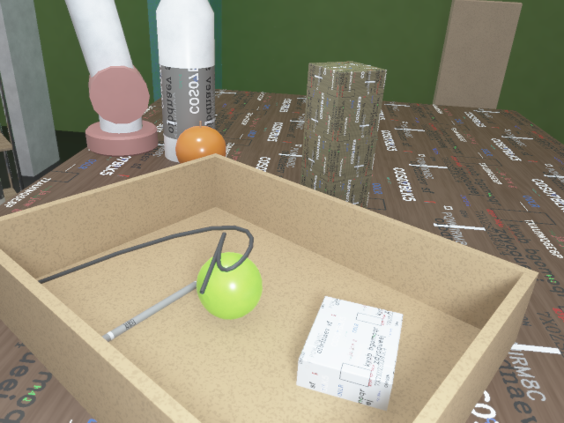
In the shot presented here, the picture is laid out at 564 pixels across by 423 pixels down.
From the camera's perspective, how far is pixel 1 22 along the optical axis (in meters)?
2.029

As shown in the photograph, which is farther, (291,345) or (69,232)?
(69,232)

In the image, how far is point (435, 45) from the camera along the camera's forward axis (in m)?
2.593

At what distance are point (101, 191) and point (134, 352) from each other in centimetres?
18.9

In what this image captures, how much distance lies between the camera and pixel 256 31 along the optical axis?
2.653 meters

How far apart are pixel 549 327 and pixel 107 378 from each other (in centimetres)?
39.8

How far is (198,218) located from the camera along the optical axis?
0.614 metres

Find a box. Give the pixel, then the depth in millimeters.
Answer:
(341, 129), 576 millimeters

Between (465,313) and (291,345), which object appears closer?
(291,345)

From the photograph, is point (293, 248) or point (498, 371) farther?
point (293, 248)

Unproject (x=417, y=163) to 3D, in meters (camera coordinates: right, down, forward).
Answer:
(0.244, -0.087, 0.855)

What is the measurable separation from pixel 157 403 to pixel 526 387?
11.64 inches

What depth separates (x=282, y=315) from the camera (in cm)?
44.4

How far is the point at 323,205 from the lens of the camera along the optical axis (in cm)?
52.0

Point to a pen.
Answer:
(149, 312)

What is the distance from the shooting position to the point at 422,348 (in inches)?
16.29

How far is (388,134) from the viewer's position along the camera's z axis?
3.320ft

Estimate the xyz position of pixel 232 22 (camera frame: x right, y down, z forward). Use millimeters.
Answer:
(-278, -1054, 2646)

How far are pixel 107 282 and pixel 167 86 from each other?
0.382m
